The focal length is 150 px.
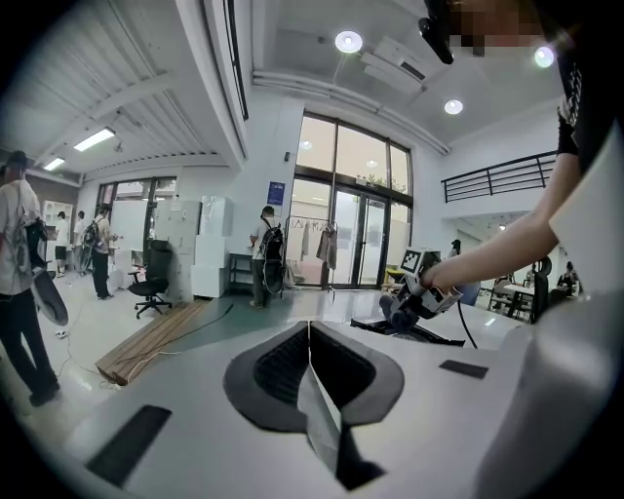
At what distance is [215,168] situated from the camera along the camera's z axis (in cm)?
233.7

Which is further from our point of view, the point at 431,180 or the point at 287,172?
the point at 431,180

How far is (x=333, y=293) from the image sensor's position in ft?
9.56

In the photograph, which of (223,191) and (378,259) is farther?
(378,259)

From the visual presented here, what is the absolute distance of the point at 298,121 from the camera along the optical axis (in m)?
2.65

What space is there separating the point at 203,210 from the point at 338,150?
317.1cm

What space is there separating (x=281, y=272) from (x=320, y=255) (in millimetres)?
1221

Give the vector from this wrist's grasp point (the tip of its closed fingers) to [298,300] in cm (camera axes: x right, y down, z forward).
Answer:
(-15.4, 82.4, 238.6)

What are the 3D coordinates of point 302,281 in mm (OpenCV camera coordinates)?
(-98, 670, 3172)

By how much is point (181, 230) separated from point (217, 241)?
0.68 metres

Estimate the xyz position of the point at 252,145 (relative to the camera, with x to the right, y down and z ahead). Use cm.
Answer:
(-108.9, -207.9, 245.9)

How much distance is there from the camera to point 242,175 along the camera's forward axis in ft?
8.09

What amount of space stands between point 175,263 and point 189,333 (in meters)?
1.40

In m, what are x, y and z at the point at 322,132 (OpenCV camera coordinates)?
(0.362, -2.860, 2.984)

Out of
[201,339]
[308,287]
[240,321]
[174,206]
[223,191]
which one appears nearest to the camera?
[201,339]

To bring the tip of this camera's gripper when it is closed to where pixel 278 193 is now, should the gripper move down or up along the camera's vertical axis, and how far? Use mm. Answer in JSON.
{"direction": "up", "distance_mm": 1127}

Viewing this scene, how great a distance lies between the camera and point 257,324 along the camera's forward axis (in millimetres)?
1599

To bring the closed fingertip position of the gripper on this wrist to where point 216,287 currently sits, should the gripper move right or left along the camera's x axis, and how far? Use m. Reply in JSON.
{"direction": "left", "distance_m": 1.414}

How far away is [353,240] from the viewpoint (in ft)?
10.95

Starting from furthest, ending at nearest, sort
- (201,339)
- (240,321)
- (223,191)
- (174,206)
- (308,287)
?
1. (308,287)
2. (223,191)
3. (174,206)
4. (240,321)
5. (201,339)

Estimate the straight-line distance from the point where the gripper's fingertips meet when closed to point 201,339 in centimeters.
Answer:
163.5

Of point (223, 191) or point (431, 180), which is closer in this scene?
point (223, 191)

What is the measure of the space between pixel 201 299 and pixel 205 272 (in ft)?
1.79

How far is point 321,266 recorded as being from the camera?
322.8cm

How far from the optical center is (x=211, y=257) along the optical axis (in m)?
2.04

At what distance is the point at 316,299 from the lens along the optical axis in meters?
2.63

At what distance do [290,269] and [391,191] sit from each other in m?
3.23
